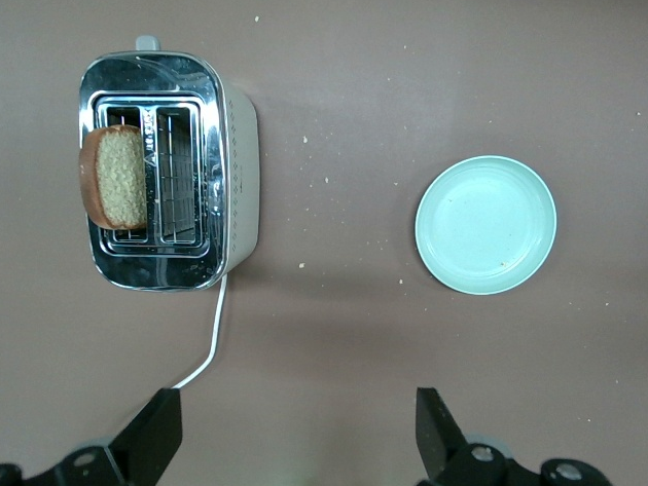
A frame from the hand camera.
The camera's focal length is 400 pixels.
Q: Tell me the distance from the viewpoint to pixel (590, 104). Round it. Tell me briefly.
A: Along the camera's viewing axis, pixel (590, 104) is 55 cm out.
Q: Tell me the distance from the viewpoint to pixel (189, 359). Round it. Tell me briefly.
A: Along the camera's viewing axis, pixel (189, 359) is 63 cm out.
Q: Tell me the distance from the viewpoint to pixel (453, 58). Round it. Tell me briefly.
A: Along the camera's viewing axis, pixel (453, 58) is 55 cm out.
